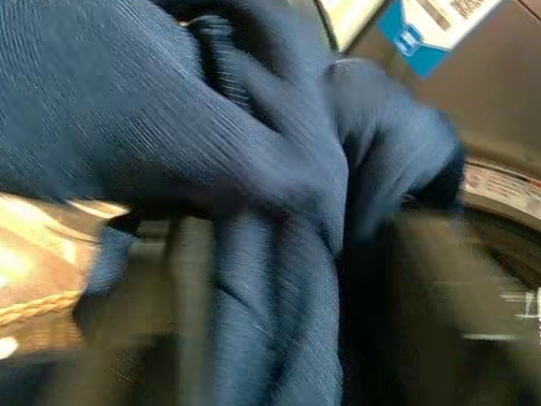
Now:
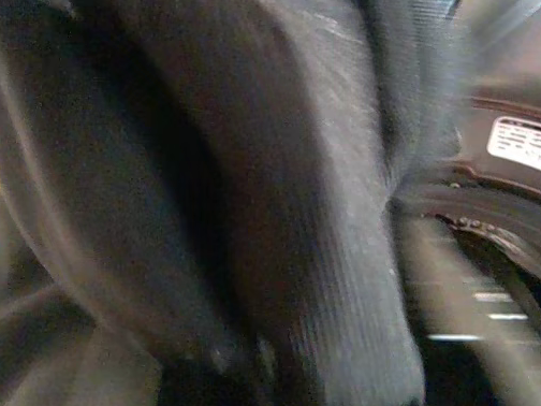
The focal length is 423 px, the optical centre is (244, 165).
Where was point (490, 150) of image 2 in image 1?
hidden
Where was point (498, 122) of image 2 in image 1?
hidden
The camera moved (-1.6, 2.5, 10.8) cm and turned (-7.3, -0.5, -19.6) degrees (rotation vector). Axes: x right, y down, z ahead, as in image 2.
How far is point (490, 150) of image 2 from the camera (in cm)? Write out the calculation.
Match in image 1: hidden, so can't triangulate
Estimated depth ≈ 25.3 cm
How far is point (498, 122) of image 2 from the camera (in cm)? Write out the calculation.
Match in image 1: hidden, so can't triangulate
Estimated depth ≈ 24.7 cm
